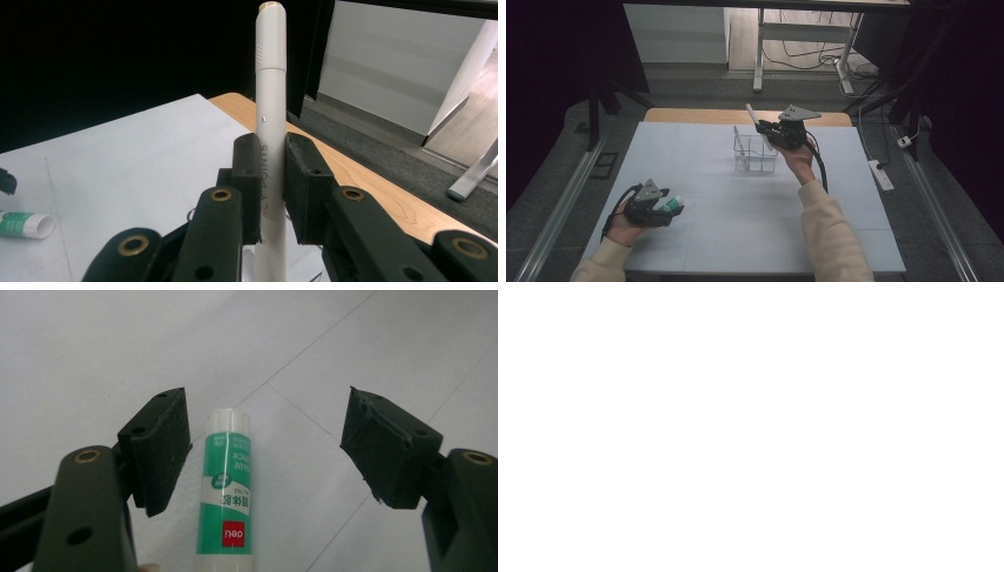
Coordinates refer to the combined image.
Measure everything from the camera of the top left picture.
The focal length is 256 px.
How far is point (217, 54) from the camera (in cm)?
99.6
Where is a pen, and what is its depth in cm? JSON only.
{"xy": [269, 88], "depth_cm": 10.2}
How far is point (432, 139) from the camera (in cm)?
152.2
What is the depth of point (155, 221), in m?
0.301
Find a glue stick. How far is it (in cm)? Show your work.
Pixel: (23, 224)
Opposite edges: (26, 237), (28, 213)
Size in pixels = sqrt((28 - 26)**2 + (237 - 213)**2) = 24 px
True size ~ 2.5 cm
Distance = focal length * true size / size in pixels = 256 * 2.5 / 24 = 26.7 cm
